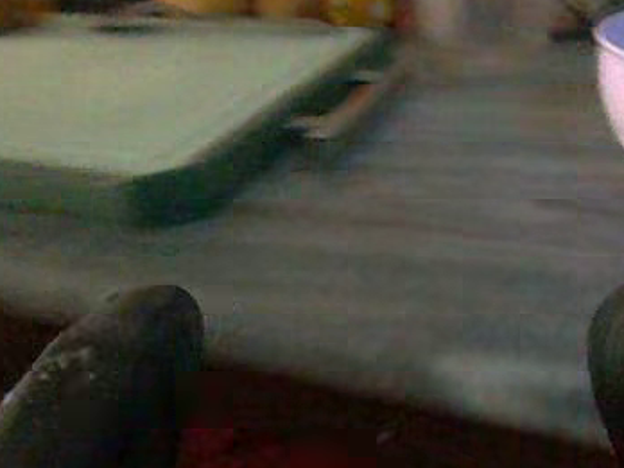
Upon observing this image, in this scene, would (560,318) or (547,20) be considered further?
(547,20)

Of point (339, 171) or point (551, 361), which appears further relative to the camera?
point (339, 171)

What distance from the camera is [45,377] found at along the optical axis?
70mm

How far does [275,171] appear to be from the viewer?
33.3cm

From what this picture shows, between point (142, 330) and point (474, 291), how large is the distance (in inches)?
6.81

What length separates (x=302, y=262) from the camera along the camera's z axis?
0.261m

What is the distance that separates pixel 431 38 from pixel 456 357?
302 millimetres

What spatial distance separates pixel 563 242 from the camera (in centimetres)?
26.2

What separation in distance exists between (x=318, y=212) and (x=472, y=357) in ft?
0.352

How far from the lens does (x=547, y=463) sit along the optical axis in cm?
19.5

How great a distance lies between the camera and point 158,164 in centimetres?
29.4

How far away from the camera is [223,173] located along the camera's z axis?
31.4cm

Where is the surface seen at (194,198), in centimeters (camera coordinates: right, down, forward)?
(-4.7, -1.4, 29.7)

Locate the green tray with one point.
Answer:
(78,108)

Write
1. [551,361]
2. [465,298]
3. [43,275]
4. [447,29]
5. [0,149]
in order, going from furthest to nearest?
[447,29] → [0,149] → [43,275] → [465,298] → [551,361]

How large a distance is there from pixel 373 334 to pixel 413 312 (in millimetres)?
17

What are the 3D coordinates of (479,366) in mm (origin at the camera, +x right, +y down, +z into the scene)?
(49, 39, 204)

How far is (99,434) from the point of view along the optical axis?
0.066 meters
